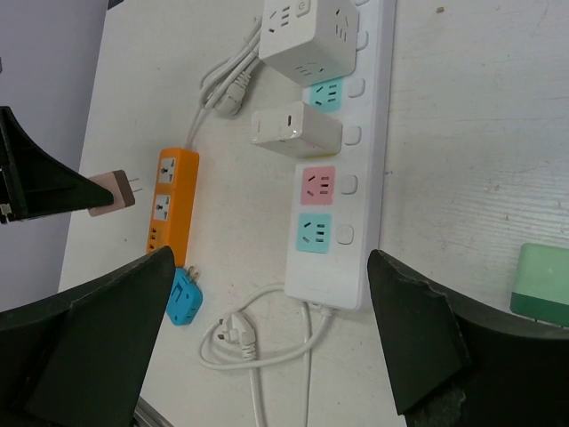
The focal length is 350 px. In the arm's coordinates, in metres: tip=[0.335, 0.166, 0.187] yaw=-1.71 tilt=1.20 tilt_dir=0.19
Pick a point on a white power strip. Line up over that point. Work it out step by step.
White power strip: pixel (355, 178)
Where the gripper would land: (411, 271)
Gap right in the picture ≈ -0.030 m
Gap up in the picture ≈ 0.075 m
Picture right, in the arm's axes = (cos(yaw), sin(yaw)) = (cos(-1.71), sin(-1.71)) = (-0.139, -0.990)
Picture up, in the arm's axes = (-sin(yaw), cos(yaw)) = (0.990, -0.139)
Move = gap right × picture right + gap up × picture up = -0.030 × (-0.139, -0.990) + 0.075 × (0.990, -0.139) = (0.078, 0.019) m
Target = tip + move = (0.335, 0.166) + (0.078, 0.019) = (0.413, 0.185) m
Distance to move = √(0.078² + 0.019²) = 0.080 m
Lined up already (within 0.02 m)? 0.080 ≥ 0.02, so no
